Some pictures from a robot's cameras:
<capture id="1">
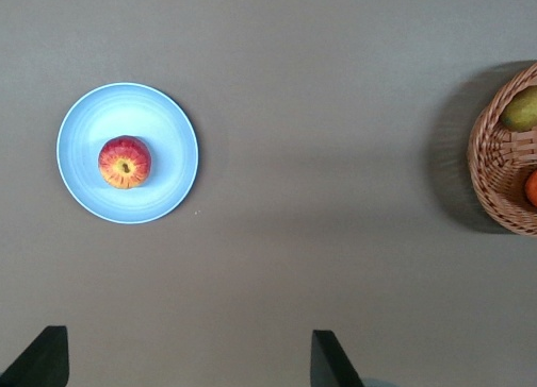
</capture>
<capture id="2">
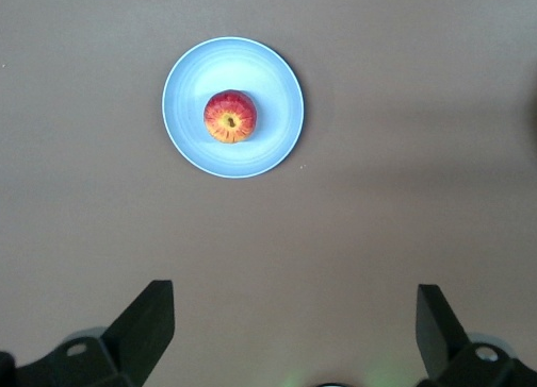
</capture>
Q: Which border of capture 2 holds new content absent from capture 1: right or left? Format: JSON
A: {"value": "left"}
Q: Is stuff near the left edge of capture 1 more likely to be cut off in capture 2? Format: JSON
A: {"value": "no"}
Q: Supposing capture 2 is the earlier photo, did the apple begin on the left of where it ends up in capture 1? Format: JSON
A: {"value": "no"}
